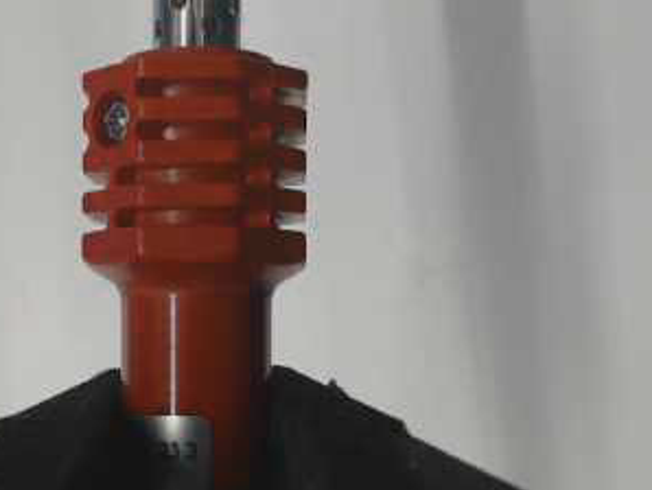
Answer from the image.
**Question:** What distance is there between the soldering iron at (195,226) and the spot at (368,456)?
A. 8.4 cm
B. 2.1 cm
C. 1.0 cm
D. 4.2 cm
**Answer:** D. 4.2 cm

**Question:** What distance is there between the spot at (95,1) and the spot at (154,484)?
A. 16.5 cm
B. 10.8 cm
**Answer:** B. 10.8 cm

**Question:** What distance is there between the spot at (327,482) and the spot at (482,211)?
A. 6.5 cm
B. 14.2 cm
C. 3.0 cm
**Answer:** B. 14.2 cm

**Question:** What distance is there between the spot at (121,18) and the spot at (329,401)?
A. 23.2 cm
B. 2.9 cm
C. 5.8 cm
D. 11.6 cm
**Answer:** D. 11.6 cm

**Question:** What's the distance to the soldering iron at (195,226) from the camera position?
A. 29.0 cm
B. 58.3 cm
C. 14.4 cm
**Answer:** C. 14.4 cm

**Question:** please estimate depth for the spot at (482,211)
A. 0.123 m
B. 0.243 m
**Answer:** B. 0.243 m

